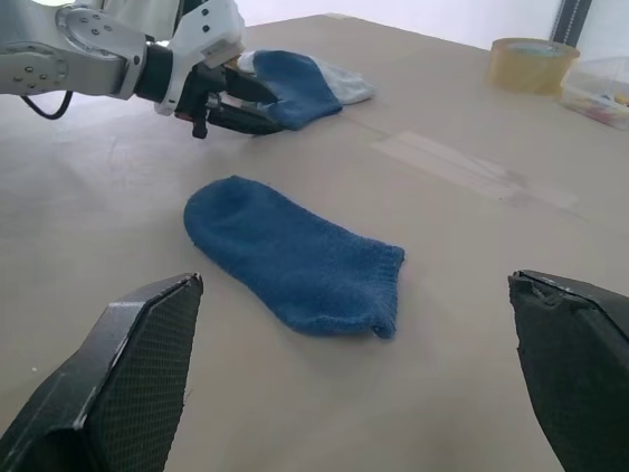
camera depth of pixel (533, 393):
0.086 metres
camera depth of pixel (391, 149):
0.419 metres
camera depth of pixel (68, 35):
0.323 metres
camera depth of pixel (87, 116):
0.465 metres
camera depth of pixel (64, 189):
0.349 metres
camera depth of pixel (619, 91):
0.523 metres
